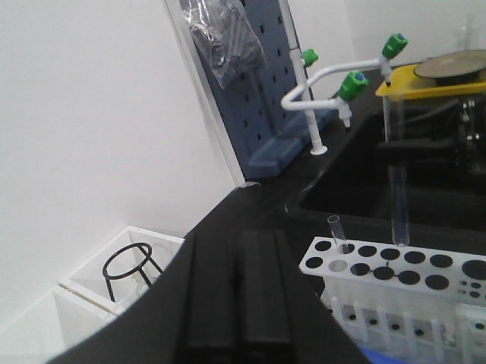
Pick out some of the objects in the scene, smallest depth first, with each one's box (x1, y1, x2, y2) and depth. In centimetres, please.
- white plastic bin: [0, 287, 115, 364], 62.3 cm
- white plastic bin: [61, 226, 184, 315], 65.4 cm
- clear plastic bag: [184, 0, 267, 89], 81.7 cm
- white lab faucet: [279, 0, 408, 155], 98.5 cm
- blue pegboard drying rack: [202, 0, 310, 179], 103.1 cm
- yellow plastic tray: [376, 64, 486, 99], 118.5 cm

